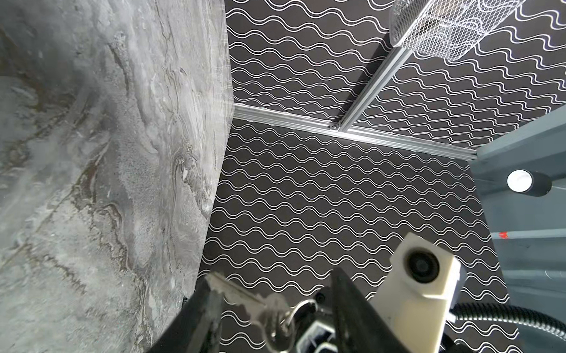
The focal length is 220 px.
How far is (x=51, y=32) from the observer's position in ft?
0.341

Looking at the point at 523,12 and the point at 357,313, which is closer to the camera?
the point at 357,313

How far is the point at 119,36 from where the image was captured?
15.0cm

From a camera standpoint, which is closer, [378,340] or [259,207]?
[378,340]

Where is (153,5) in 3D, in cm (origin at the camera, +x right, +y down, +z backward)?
(-11.6, -14.4, -18.1)

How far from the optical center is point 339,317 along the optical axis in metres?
0.095

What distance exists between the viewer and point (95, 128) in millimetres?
147

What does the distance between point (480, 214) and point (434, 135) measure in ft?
0.979

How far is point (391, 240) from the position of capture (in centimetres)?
71.1

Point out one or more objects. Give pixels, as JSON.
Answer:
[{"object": "small silver key", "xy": [253, 302]}]

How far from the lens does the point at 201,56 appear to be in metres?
0.320

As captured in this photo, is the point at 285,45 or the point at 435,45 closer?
the point at 435,45

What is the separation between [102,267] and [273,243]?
50.4cm

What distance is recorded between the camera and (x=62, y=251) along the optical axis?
142mm

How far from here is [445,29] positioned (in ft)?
1.007

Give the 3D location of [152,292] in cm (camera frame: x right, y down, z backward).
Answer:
(-17.5, 14.4, -30.3)

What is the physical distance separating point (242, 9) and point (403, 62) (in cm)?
37.0

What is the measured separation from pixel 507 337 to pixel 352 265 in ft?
1.495
